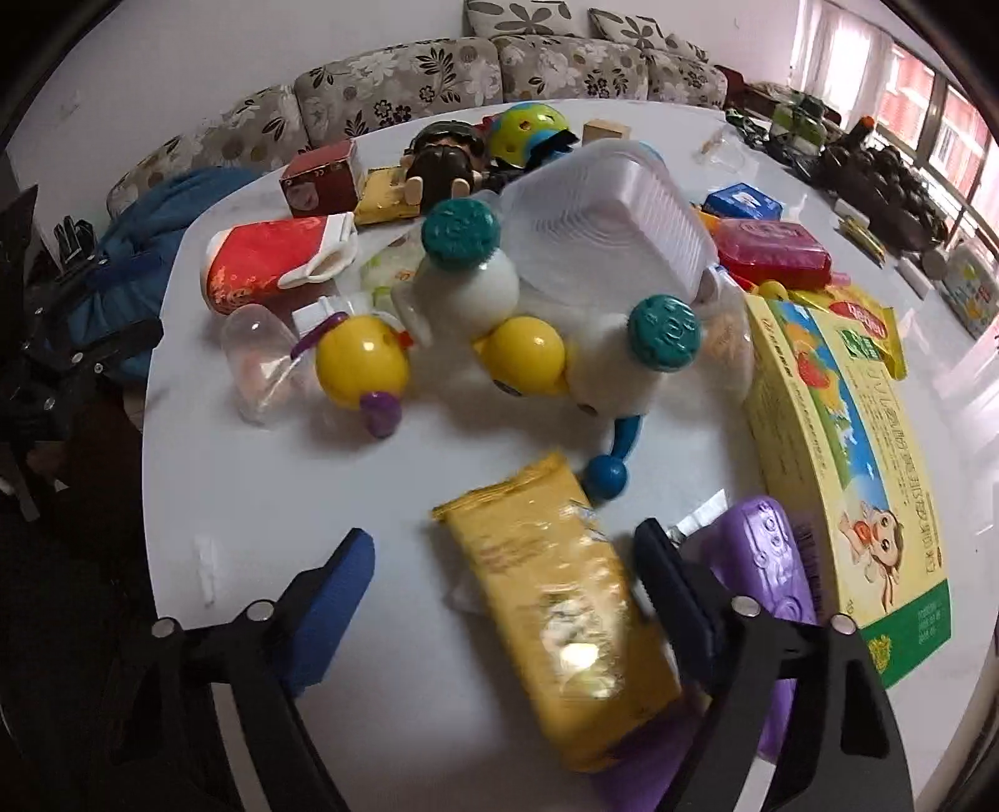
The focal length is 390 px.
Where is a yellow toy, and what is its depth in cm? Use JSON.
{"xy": [522, 353], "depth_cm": 11.9}
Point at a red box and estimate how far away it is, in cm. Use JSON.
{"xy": [324, 182], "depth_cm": 20.1}
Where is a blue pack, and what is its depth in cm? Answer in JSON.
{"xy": [743, 201], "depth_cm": 20.2}
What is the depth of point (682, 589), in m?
0.079
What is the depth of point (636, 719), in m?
0.083
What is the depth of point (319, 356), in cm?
12.0
